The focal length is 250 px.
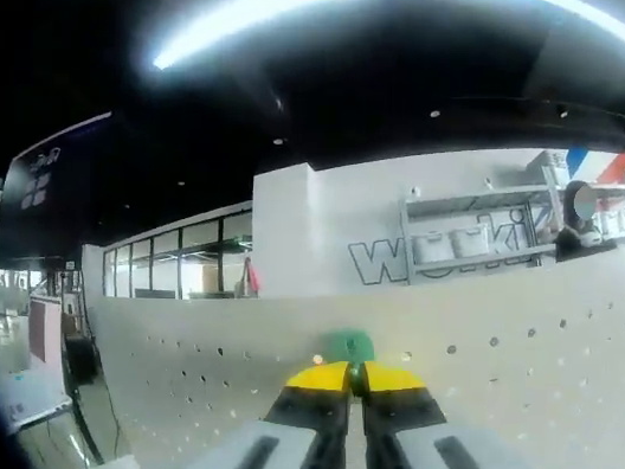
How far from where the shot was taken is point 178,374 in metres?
0.169

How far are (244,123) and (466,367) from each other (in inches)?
106.54

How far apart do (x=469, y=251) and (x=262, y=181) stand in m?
2.461

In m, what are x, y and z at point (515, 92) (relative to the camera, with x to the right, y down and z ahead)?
(1.938, -1.484, 1.582)

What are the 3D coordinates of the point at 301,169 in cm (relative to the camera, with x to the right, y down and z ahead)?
(-14.6, -76.7, 292.7)

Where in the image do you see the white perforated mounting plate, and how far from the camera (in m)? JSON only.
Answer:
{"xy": [526, 368], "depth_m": 0.087}

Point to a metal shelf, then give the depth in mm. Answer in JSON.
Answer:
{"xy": [469, 204], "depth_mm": 2024}

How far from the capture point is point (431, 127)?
2.302 meters

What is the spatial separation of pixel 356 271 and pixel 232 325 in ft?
8.447

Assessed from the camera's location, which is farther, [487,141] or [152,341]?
[487,141]

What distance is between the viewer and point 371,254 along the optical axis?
263.6 cm

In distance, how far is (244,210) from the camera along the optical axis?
392.3cm

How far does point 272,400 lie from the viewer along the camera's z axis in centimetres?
13.6

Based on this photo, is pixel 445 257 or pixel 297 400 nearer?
pixel 297 400

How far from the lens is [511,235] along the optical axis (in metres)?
2.111

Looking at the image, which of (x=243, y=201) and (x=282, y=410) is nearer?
(x=282, y=410)

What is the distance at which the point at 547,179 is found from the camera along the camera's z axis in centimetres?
155.3

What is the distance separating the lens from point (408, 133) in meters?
2.429

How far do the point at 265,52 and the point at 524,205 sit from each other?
3023mm
